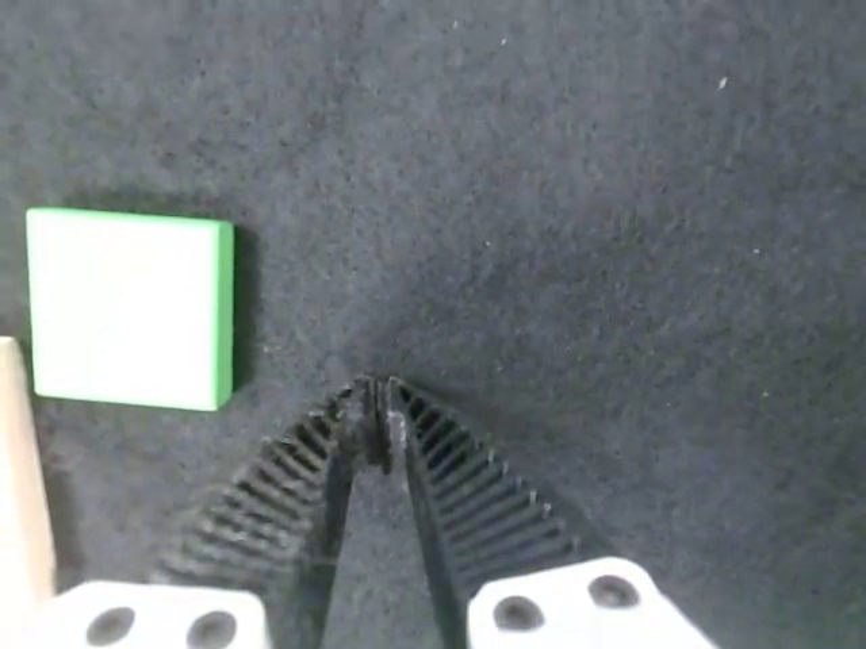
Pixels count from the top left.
The green square near (129, 308) measures 37 mm across.
Relative to the camera, the green square near (129, 308) sits at a depth of 114 mm.
